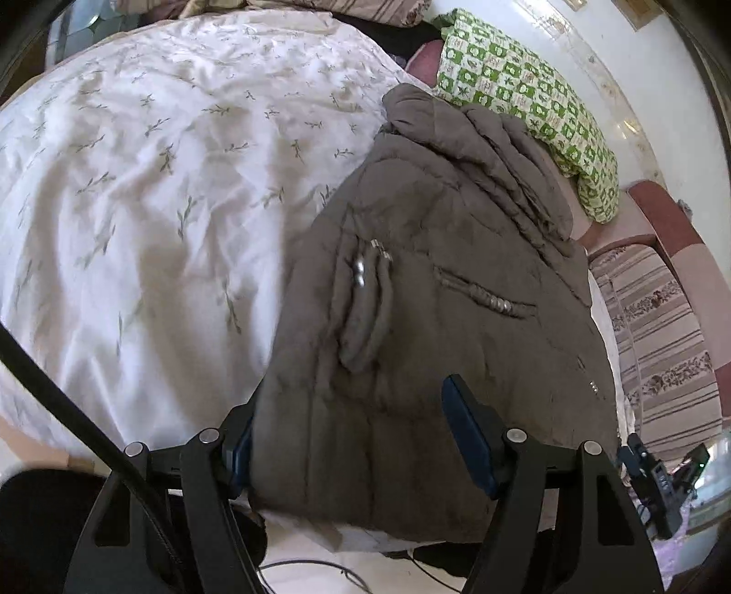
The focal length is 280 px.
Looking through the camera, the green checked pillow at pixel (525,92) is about 429 mm away.
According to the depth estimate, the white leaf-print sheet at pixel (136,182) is 107 mm from the camera.
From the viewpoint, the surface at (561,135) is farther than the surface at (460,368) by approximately 314 mm.
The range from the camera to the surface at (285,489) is 65 mm.
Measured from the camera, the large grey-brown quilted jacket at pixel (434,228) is 194 mm away.
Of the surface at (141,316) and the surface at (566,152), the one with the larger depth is the surface at (566,152).
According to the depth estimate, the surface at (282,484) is 66 mm from the camera.
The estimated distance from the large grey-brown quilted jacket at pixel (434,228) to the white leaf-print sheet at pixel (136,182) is 198 mm.
